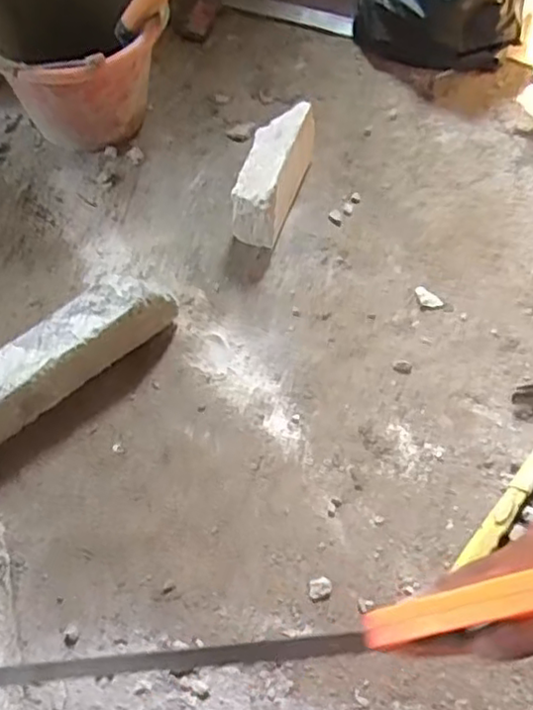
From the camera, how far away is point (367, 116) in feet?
3.30

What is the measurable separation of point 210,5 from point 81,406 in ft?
2.38

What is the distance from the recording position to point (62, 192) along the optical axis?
91.4 cm

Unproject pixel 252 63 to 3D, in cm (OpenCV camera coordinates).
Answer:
(-2.4, -45.4, 106.6)

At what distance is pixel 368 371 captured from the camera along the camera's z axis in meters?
0.78

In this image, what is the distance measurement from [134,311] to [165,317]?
0.05m

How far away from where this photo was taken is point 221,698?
598mm

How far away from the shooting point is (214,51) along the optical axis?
1.09 meters

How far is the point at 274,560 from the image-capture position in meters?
0.67

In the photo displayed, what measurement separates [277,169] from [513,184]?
33.7 cm

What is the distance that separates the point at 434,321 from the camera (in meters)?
0.82

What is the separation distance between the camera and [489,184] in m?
0.94

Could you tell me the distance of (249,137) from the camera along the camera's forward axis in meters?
0.98

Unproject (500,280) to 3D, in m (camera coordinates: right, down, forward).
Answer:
(0.292, -0.092, 0.854)

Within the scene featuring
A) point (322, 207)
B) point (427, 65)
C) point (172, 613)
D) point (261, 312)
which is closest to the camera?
point (172, 613)

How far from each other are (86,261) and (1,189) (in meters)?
0.18

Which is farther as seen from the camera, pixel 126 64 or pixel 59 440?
pixel 126 64

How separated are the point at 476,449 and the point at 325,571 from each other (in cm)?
21.5

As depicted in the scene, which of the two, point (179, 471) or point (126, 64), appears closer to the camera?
point (179, 471)

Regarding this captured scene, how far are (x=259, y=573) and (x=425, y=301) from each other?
1.279 ft

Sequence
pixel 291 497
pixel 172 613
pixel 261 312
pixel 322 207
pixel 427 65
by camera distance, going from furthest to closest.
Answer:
pixel 427 65
pixel 322 207
pixel 261 312
pixel 291 497
pixel 172 613

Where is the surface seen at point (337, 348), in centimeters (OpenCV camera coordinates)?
(8.3, -0.8, 79.6)

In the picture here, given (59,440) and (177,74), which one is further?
(177,74)
